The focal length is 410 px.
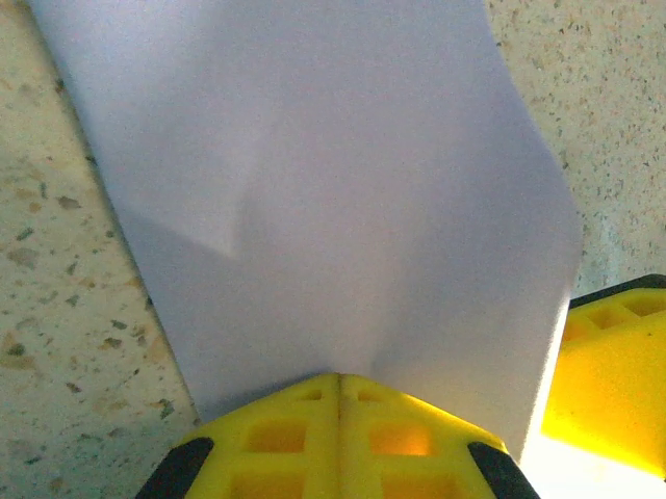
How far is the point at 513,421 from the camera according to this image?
122mm

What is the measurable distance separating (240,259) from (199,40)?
39 mm

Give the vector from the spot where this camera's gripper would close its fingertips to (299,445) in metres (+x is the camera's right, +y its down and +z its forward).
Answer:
(-0.007, 0.001, -0.020)

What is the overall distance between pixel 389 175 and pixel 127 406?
0.233 ft

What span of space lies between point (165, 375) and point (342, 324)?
38mm

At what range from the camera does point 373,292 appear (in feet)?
0.313

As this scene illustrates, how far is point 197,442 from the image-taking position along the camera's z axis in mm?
63

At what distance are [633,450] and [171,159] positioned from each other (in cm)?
14.7

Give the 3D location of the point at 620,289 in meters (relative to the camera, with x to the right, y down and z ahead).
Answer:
(0.092, 0.013, 0.128)

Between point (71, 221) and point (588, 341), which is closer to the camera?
point (71, 221)

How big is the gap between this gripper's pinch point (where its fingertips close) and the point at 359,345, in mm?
13

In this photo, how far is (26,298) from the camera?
0.199ft

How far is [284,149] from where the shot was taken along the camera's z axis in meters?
0.079

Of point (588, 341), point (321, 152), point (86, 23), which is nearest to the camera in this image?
point (86, 23)

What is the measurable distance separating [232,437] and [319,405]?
17 millimetres

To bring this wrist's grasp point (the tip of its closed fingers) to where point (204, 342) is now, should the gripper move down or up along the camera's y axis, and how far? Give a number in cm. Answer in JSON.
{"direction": "up", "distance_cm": 1.7}

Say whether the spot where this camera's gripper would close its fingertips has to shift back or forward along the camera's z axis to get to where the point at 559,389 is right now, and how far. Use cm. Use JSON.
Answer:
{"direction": "forward", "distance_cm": 2.4}

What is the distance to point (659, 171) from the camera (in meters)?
0.180

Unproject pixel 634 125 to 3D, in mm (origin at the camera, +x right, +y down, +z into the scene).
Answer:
(122, -50, 162)

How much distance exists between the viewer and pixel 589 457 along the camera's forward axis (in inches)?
6.87

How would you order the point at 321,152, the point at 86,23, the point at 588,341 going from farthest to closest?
the point at 588,341
the point at 321,152
the point at 86,23

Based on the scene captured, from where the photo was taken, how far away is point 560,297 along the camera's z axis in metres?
0.138

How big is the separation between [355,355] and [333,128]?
0.051 meters

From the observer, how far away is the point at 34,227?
6.0cm

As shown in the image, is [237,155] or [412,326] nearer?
[237,155]

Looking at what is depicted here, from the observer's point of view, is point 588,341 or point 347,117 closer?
point 347,117

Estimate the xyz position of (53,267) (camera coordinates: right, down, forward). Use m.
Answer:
(-0.043, 0.003, 0.062)
